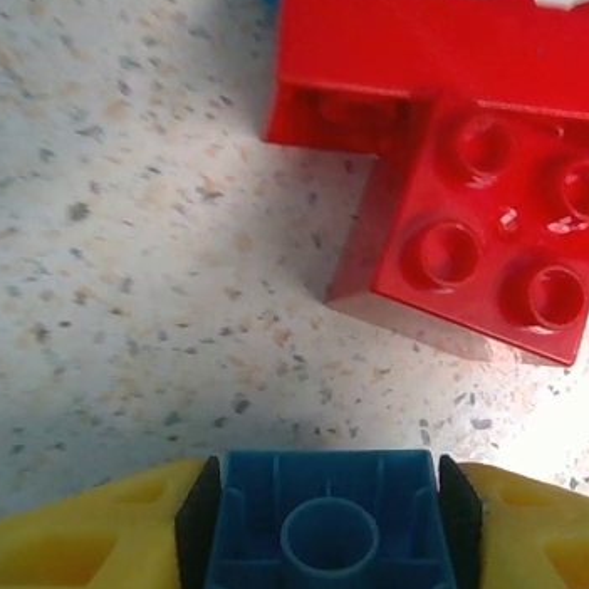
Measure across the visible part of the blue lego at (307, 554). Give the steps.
Actual size ≈ 2.9 cm
Edges: (210, 554), (447, 554)
Size in the image = 447 - 210 = 237 px
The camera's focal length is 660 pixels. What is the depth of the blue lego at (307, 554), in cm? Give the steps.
Distance = focal length × actual size / size in the image = 660 × 2.9 / 237 = 8.1 cm
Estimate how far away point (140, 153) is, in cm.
12.4
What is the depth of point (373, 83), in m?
0.10
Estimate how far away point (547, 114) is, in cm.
10.5
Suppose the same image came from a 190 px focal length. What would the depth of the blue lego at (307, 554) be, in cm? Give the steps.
Distance = focal length × actual size / size in the image = 190 × 2.9 / 237 = 2.3 cm
